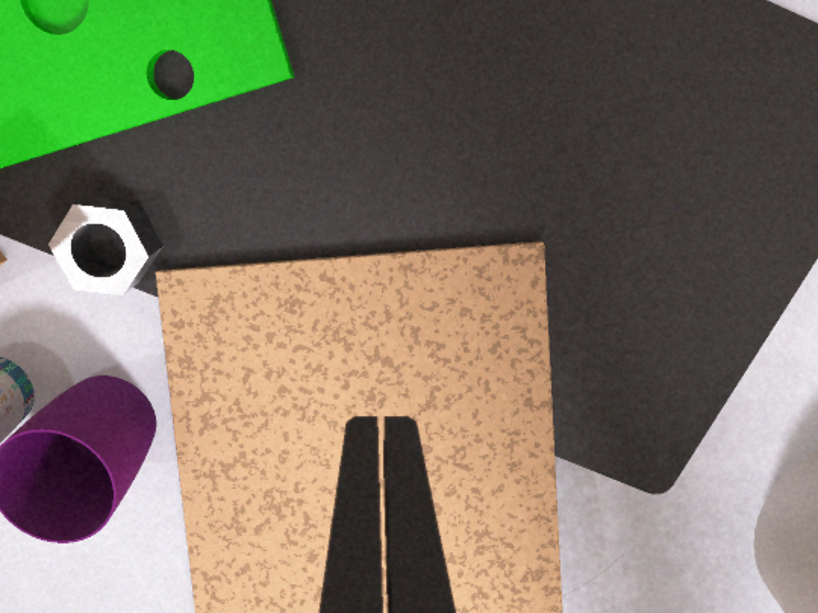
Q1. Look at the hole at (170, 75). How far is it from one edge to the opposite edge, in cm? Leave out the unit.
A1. 2.0

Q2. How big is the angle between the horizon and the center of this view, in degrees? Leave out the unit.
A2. 71

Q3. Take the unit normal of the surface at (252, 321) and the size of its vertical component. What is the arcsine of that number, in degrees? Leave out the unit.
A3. 80

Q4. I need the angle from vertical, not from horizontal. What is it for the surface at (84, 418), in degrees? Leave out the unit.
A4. 1

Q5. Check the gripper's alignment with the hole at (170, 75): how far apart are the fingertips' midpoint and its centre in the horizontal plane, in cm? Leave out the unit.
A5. 10.5

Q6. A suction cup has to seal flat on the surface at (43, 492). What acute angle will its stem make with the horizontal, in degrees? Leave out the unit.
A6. 2

